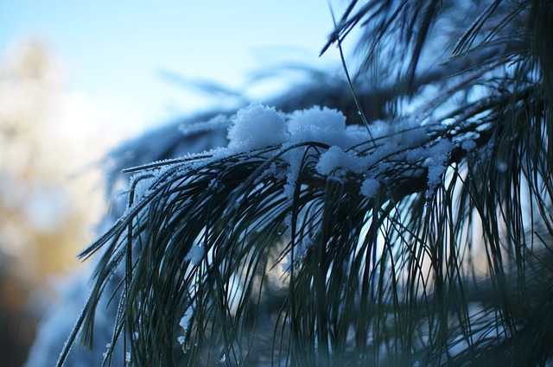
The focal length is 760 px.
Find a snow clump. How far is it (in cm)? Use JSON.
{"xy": [340, 147], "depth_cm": 45.1}
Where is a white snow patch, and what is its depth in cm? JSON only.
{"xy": [257, 128], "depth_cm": 43.5}
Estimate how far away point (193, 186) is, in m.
0.413
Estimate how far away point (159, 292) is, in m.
0.397
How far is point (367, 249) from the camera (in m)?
0.410
